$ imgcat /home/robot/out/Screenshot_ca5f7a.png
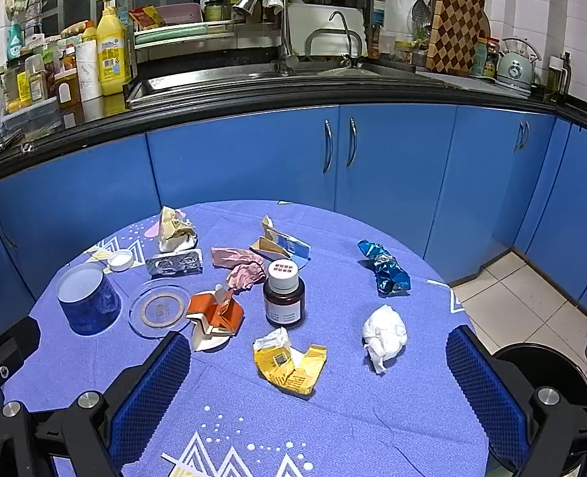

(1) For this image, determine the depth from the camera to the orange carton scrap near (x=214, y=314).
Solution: ~32.4 cm
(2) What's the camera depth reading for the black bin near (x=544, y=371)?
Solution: ~35.2 cm
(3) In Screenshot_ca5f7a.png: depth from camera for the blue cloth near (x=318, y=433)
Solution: ~23.8 cm
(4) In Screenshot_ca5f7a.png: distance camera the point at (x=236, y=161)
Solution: ~58.0 cm
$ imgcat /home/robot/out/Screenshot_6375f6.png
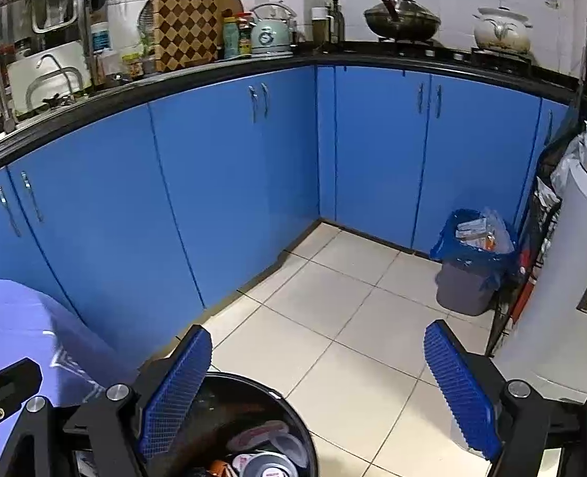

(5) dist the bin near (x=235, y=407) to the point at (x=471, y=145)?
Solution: ~99.6 cm
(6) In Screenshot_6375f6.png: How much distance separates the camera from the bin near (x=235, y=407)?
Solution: ~35.2 cm
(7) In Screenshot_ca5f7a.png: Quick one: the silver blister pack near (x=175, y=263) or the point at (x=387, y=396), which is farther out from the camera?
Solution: The silver blister pack near (x=175, y=263)
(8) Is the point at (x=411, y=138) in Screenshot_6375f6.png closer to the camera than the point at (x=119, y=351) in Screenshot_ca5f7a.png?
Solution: Nope
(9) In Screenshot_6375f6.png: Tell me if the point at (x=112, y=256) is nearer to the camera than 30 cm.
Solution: Nope
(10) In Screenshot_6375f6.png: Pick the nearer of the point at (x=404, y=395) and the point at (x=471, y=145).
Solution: The point at (x=404, y=395)
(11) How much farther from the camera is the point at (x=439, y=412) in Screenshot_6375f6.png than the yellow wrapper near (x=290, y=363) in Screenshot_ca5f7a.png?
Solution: 43.0 cm
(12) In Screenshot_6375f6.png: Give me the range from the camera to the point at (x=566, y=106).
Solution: ~62.6 cm
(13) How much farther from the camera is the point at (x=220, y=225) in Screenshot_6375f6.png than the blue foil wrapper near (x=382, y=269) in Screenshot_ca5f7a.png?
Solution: 60.2 cm
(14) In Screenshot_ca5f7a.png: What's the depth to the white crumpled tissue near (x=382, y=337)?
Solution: ~29.0 cm
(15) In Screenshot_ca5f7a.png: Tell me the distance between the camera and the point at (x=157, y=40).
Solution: ~68.0 cm
